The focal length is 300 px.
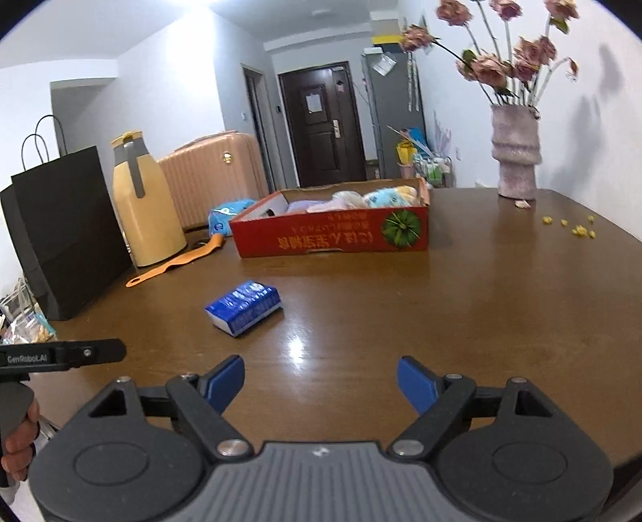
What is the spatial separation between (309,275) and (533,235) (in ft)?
1.27

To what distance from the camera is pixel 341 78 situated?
3.88 m

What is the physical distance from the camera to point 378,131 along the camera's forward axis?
110.60 inches

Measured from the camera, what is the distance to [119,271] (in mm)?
603

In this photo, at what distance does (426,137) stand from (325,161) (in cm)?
229.2

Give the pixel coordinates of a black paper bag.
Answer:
(64, 233)

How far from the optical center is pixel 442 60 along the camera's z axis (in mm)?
1483

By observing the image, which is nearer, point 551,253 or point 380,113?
point 551,253

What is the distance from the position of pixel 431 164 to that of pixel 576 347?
199.5 cm

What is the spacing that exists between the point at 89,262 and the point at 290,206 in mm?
482

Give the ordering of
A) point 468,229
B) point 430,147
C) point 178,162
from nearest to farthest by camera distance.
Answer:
point 468,229
point 178,162
point 430,147

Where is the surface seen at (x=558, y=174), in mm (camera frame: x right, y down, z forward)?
(709, -348, 638)

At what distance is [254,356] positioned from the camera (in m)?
0.28

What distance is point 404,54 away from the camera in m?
2.28

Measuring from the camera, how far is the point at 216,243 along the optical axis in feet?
1.96

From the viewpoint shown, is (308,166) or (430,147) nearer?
(430,147)

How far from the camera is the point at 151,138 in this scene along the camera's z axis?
263.5 cm

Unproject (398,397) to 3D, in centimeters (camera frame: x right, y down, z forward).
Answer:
(5.7, 8.2, 21.2)
